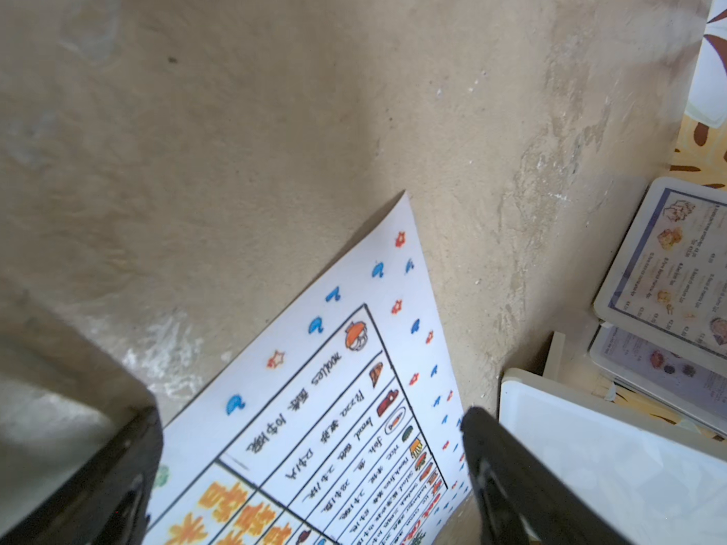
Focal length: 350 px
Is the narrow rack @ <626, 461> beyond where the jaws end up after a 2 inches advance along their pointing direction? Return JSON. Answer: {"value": true}
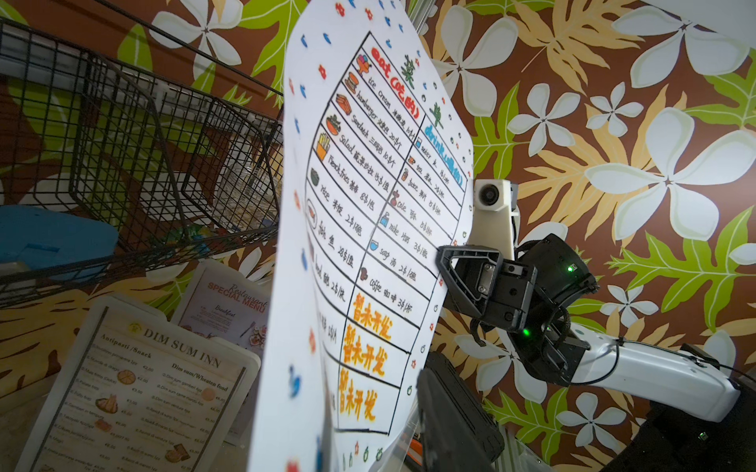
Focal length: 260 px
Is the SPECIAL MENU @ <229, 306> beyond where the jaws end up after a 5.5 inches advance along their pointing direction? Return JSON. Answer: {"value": true}
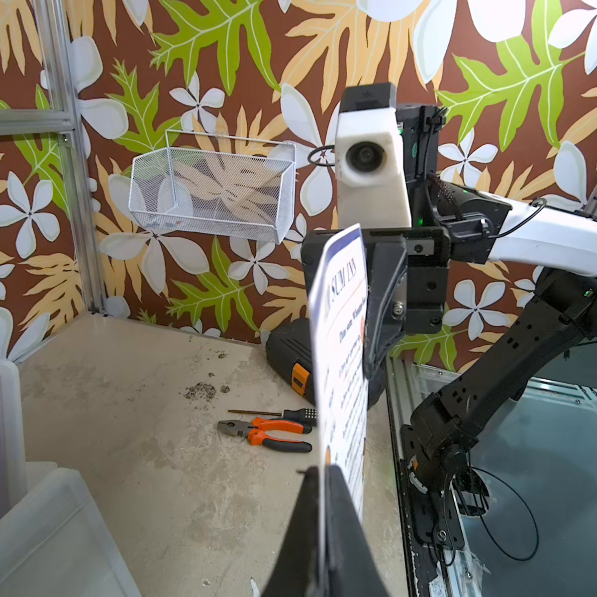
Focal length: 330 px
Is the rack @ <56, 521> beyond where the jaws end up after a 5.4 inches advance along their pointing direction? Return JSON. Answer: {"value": false}
